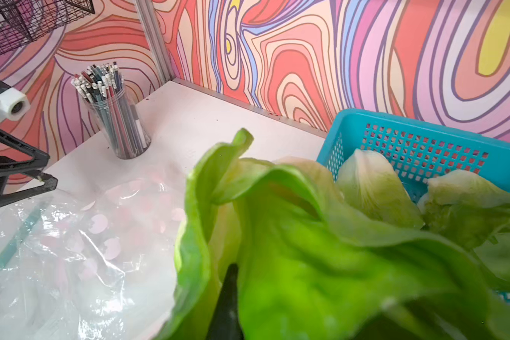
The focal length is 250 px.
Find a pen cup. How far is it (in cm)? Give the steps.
Position in the image: (113, 111)
Opposite edges: (108, 97), (134, 157)
Span in the image = √((134 - 108)² + (157 - 97)²) = 65 px
Real span ≈ 14.4 cm
Distance = focal length · real span / span in the image = 250 · 14.4 / 65 = 55.4 cm
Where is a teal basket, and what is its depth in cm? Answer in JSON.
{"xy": [426, 149], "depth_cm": 41.1}
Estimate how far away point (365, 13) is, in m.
0.419
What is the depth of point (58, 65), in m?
0.596
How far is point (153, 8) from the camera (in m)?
0.724
